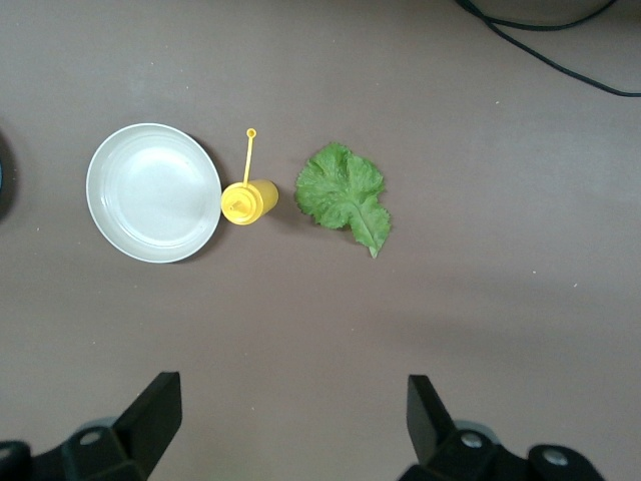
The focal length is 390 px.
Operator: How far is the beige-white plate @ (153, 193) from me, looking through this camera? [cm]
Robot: ~56.8 centimetres.
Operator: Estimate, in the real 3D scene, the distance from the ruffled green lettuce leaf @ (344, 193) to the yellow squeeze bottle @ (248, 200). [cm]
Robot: ~17.4 centimetres.
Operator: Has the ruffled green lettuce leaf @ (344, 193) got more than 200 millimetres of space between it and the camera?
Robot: Yep.
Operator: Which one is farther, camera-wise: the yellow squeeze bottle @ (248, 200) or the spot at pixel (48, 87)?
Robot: The spot at pixel (48, 87).
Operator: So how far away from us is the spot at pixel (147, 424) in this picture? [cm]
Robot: ~12.2 centimetres.
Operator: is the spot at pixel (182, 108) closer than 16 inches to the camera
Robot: Nope.
